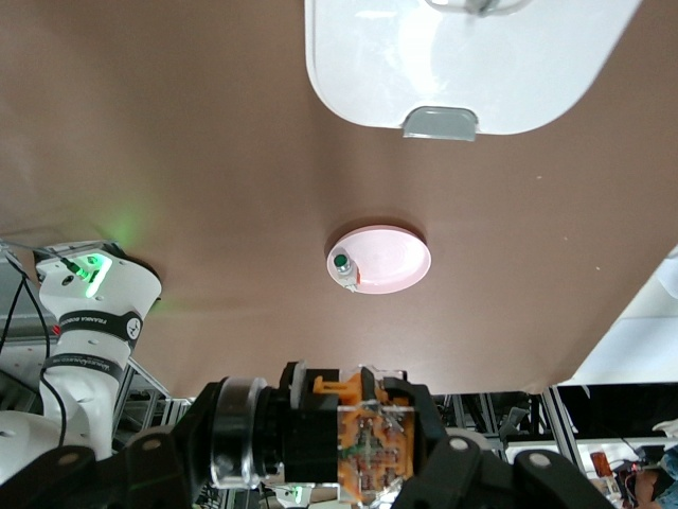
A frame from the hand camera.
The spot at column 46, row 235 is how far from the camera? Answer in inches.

approximately 28 in

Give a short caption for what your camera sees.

Robot workspace with brown tabletop and dishes

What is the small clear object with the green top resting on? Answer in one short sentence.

It is on the round, pale pink dish.

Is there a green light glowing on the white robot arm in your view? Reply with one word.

Yes

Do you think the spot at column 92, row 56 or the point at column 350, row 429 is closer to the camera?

the point at column 350, row 429

